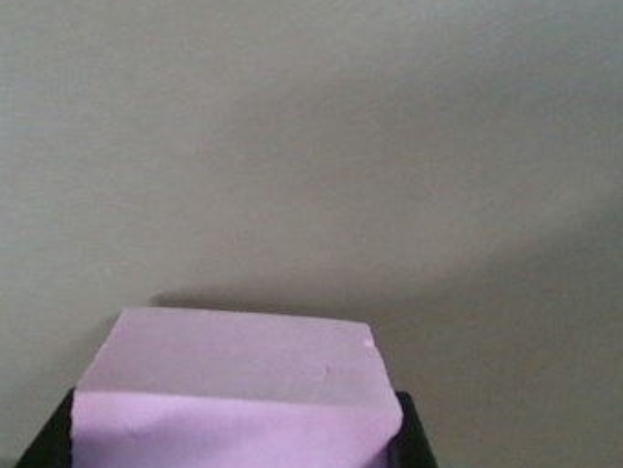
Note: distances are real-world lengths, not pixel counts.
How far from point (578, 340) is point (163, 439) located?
5.15 inches

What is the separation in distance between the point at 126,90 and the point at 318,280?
0.07 metres

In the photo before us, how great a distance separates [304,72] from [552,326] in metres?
0.10

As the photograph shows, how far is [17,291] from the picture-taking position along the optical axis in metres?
0.19

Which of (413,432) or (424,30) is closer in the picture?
(413,432)

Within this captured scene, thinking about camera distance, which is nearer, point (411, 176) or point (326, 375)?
point (326, 375)

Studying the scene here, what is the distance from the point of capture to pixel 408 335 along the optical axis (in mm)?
204

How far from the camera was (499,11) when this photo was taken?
0.631 ft

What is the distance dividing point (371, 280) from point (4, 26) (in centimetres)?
12.1

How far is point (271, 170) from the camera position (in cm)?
19.3

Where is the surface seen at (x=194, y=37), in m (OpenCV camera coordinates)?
(-0.031, -0.053, 0.186)

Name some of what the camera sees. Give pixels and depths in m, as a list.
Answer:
- light pink block [227,465]: 0.130 m

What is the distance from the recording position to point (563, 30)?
195 millimetres

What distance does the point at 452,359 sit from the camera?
0.678ft

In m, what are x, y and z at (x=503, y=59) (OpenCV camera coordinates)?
(0.053, -0.048, 0.195)

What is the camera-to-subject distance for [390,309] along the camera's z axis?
203 mm

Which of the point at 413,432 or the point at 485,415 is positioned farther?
the point at 485,415

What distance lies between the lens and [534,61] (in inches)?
7.69
